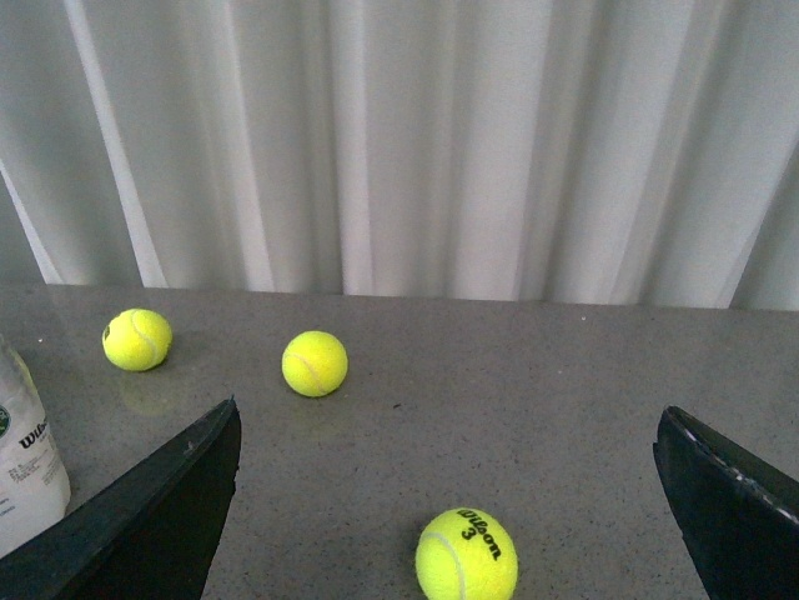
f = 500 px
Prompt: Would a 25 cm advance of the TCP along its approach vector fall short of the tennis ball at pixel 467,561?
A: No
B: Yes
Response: A

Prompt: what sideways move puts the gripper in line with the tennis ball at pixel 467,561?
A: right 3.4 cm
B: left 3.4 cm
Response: A

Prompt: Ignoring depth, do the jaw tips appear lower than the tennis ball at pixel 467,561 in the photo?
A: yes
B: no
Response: B

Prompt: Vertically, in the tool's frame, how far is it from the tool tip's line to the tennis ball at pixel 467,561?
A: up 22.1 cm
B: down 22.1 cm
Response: B

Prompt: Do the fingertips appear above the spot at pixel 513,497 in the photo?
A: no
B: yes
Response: B

